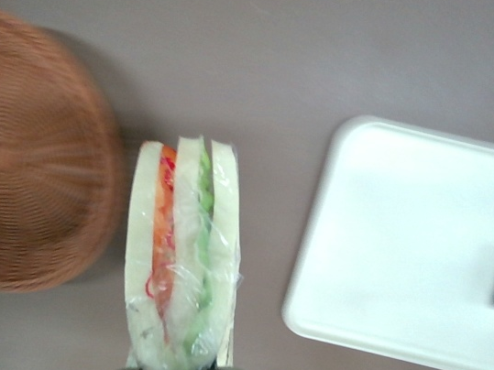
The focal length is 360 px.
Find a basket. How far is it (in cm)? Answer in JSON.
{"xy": [29, 167], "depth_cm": 39.5}
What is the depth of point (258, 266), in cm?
42.5
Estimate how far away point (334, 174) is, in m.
0.386
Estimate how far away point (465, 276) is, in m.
0.404
